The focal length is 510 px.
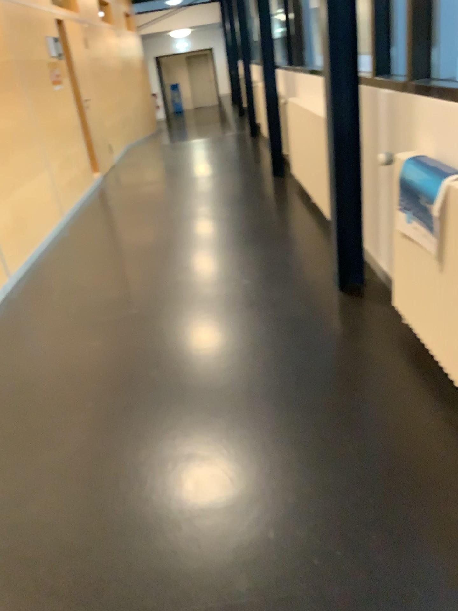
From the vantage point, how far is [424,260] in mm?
2146

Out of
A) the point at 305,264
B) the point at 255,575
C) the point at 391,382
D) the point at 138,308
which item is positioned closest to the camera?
the point at 255,575

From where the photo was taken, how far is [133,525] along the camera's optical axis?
1.69 m

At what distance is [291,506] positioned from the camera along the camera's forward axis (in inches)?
65.9

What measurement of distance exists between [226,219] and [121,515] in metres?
3.28

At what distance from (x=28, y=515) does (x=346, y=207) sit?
7.03 feet

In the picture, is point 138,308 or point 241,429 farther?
point 138,308

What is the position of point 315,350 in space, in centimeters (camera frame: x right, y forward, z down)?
(42, 250, 25)

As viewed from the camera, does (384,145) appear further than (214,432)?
Yes

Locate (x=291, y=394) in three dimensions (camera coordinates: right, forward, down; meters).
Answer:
(0.27, 2.22, 0.41)

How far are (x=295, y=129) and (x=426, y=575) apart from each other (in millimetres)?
4077

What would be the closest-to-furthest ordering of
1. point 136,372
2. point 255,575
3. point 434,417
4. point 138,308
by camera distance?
point 255,575 → point 434,417 → point 136,372 → point 138,308

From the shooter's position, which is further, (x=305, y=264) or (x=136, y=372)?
(x=305, y=264)

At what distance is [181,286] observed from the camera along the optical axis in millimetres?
3439

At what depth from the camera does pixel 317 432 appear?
1974 mm

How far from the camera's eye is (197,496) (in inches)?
69.6

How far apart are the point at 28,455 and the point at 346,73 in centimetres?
228

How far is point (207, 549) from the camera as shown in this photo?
1570 mm

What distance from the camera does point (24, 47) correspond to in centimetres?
448

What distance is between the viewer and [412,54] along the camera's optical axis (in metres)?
2.34

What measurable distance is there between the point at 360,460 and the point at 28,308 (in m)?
2.51

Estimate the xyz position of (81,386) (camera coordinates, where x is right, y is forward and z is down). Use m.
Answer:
(-0.71, 2.49, 0.43)

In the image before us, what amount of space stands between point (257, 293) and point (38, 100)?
302 centimetres
